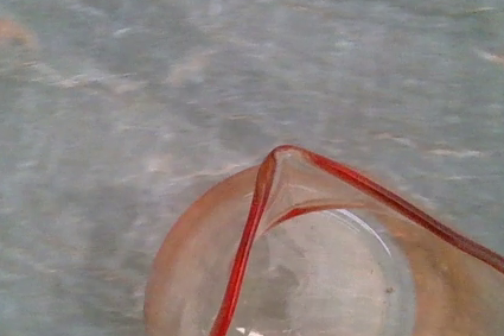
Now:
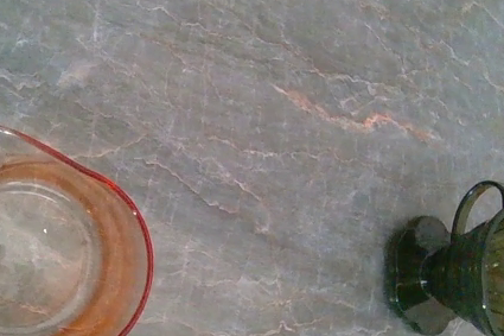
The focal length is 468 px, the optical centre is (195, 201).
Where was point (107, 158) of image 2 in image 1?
[233, 175]
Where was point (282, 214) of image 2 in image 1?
[488, 240]
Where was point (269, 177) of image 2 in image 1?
[469, 187]
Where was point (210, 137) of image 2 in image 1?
[379, 135]
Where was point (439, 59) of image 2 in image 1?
out of view
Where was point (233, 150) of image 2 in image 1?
[412, 151]
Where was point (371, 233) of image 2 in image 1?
out of view
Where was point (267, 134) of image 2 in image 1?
[467, 125]
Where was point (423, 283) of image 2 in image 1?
out of view
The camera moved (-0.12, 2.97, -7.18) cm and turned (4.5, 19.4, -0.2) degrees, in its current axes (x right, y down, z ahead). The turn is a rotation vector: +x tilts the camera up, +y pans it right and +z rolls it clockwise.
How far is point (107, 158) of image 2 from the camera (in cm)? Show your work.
In image 1: (233, 175)
Lens distortion: small
Corrected for the turn = (233, 175) rotated by (-4.5, -19.4, 0.2) degrees = (72, 212)
Parallax in y = 212 - 158 = 54 px
Pixels from centre = 212 - 201 = 11 px
Depth = (focal length × move down - pixels from centre × move ahead) / parallax = (468 × 2.97 - 11 × (-7.18)) / 54 = (1389.96 - (-78.98)) / 54 = 1468.94 / 54 = 27.2 cm
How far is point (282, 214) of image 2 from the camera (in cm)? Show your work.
In image 1: (488, 240)
Lens distortion: small
Corrected for the turn = (488, 240) rotated by (-4.5, -19.4, 0.2) degrees = (301, 271)
Parallax in y = 271 - 214 = 57 px
Pixels from centre = 271 - 201 = 70 px
Depth = (focal length × move down - pixels from centre × move ahead) / parallax = (468 × 2.97 - 70 × (-7.18)) / 57 = (1389.96 - (-502.6)) / 57 = 1892.56 / 57 = 33.2 cm
